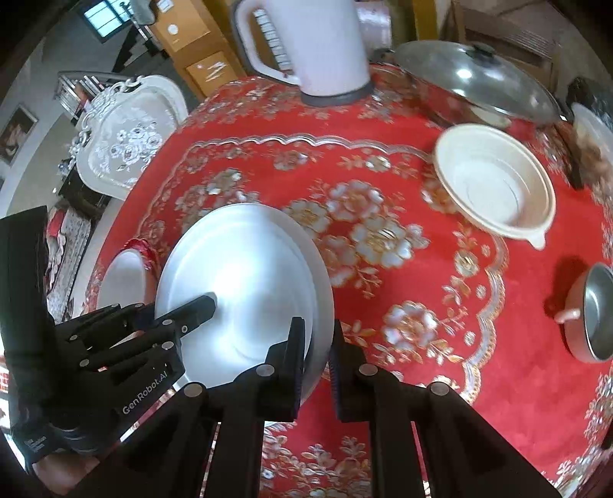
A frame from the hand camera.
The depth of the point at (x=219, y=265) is 160 mm.
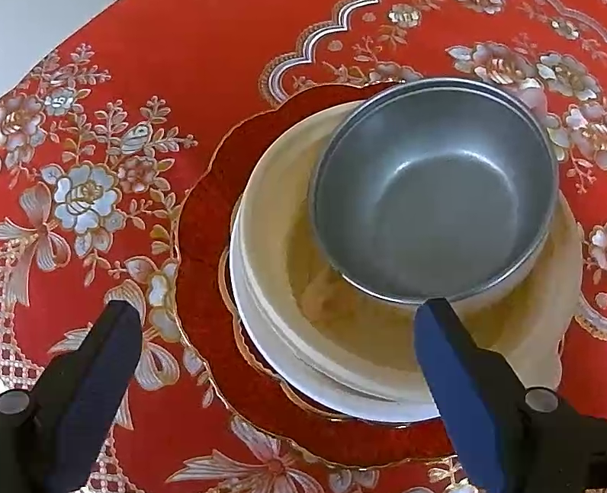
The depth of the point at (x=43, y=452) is 68 mm.
